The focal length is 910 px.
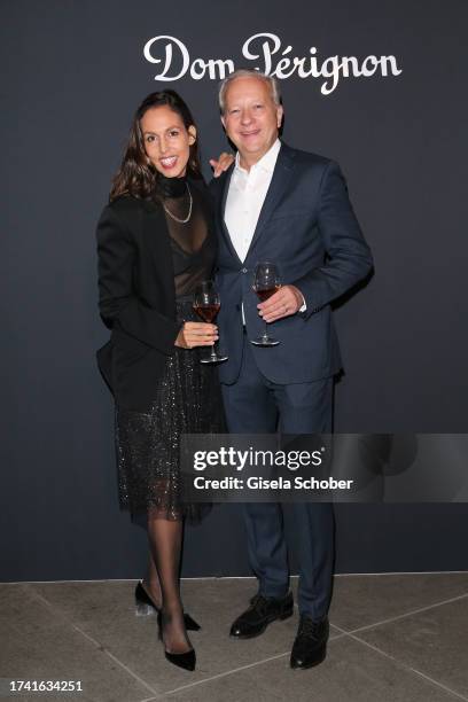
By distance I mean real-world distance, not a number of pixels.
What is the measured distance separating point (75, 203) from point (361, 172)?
111cm

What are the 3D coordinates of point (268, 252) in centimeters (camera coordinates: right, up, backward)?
(12, 33, -303)

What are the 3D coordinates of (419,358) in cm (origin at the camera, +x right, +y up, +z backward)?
(74, -3, -364)

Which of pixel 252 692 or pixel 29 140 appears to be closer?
pixel 252 692

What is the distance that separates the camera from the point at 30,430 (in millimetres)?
3625

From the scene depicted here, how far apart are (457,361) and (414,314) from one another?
0.86ft

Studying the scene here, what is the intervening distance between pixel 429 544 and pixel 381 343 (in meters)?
0.88

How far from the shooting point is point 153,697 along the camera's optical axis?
2.85 m

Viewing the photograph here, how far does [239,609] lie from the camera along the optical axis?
350cm

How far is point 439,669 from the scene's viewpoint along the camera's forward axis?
2.99 metres

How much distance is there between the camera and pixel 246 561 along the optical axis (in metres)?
3.78

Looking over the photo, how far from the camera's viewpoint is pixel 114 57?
3.40 m

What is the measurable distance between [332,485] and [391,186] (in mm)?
1195

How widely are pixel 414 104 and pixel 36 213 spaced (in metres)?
1.50

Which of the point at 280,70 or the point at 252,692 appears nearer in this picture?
the point at 252,692

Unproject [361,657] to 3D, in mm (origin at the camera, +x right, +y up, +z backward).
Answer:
(433, -1038, -3080)

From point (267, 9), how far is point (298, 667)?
2.36 m

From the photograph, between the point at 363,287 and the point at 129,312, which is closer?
the point at 129,312

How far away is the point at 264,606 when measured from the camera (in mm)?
3373

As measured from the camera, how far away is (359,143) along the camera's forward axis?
11.4 ft

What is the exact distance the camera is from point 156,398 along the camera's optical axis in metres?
3.06
